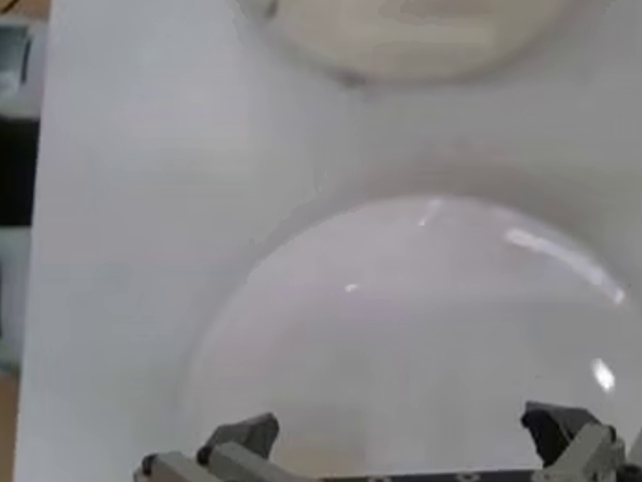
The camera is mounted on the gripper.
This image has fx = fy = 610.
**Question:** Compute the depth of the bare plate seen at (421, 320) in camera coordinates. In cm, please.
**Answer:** Around 39.9 centimetres.

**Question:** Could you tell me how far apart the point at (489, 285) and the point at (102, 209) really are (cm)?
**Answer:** 26.5 centimetres or so.

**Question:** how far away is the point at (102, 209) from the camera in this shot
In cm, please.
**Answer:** The point at (102, 209) sits about 42.3 centimetres away.

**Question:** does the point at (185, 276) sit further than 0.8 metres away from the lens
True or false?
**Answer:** False

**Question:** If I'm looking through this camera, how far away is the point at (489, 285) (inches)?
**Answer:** 15.8 inches or so.

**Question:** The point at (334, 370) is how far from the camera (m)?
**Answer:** About 0.394 metres from the camera.

